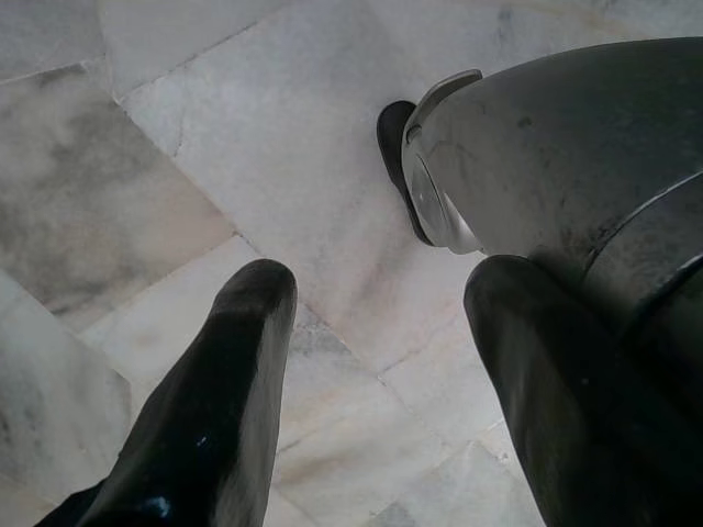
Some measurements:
From this vantage point, how far off is pixel [246, 257], in centimetres? Round it. Use a full sentence.
The distance from the camera to pixel [246, 257] is 62 cm.
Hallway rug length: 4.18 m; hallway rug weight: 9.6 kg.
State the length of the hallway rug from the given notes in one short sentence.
The hallway rug is 4.18 m long.
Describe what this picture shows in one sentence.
Two dark gripper fingers reach over a pale, marble-like tiled floor, with a large, smooth grey object that has a black part at its end on the right.
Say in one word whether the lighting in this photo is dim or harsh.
Dim
Depth estimate for the marble floor at pixel [164, 164], please. In centimetres, please. Round it. Use a full sentence.
From where the picture was taken, the marble floor at pixel [164, 164] is about 59 cm away.
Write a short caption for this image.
A gripper's view of a grey object on a marble-patterned floor.
